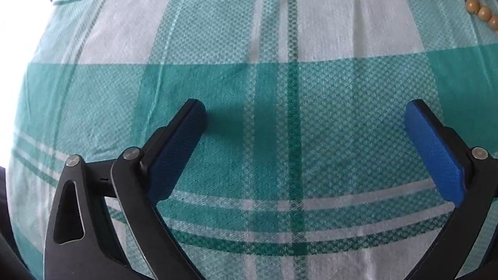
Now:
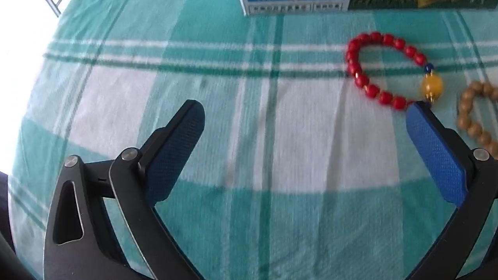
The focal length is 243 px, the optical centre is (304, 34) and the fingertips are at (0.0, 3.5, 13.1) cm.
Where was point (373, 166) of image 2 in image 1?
[396, 35]
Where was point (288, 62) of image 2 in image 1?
out of view
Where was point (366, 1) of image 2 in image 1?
out of view
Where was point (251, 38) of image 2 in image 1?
out of view
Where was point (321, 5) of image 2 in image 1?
out of view
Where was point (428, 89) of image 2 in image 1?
out of view
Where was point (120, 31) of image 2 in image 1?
out of view
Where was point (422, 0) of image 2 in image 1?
out of view
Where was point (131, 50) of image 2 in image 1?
out of view
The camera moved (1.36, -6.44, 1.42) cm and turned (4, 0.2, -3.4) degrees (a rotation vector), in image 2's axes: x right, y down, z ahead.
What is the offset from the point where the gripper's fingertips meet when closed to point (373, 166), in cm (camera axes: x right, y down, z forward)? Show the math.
In image 1: (396, 35)
Lens distortion: too large to triangulate
Depth ≈ 12.3 cm
Right of the camera ≈ 4.1 cm
Down from the camera ≈ 7.8 cm
Offset = (right, down, depth) − fingertips = (4.1, 7.8, 12.3) − (0.0, 3.5, 13.1) = (4.1, 4.3, -0.8) cm
Between the fingers? no
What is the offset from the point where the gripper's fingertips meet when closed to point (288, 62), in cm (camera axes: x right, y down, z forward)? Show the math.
In image 1: out of view, so can't triangulate
Depth ≈ 16.9 cm
Right of the camera = (x − centre x) × depth / focal length = (288 − 304) × 16.9 / 243 = -1.1 cm
Down from the camera = (y − centre y) × depth / focal length = (62 − 34) × 16.9 / 243 = 1.9 cm
Offset = (right, down, depth) − fingertips = (-1.1, 1.9, 16.9) − (0.0, 3.5, 13.1) = (-1.1, -1.6, 3.8) cm
Between the fingers? no
